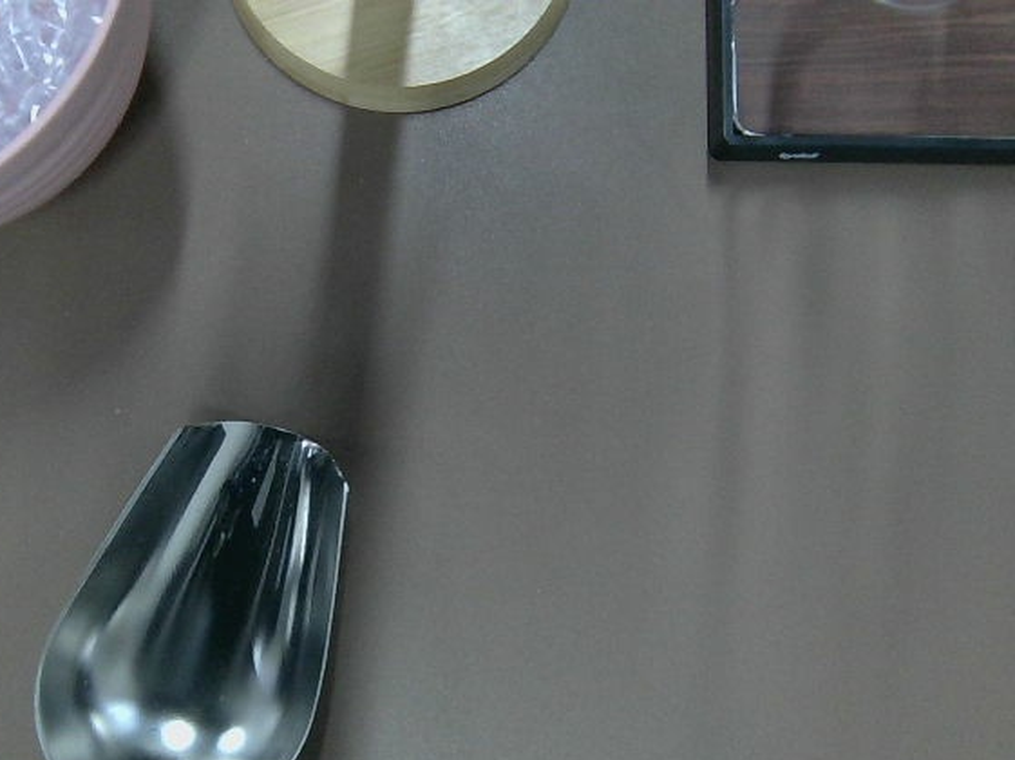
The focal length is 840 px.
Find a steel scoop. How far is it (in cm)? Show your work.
Pixel: (180, 674)
Endpoints: (62, 613), (320, 683)
Size in pixels = sqrt((320 - 62)^2 + (683 - 613)^2) = 267 px
Real size: about 9.7 cm
Distance = focal length * real size / size in pixels = 840 * 9.7 / 267 = 30.5 cm
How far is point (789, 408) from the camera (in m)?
0.341
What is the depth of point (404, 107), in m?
0.349
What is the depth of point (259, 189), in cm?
34.7
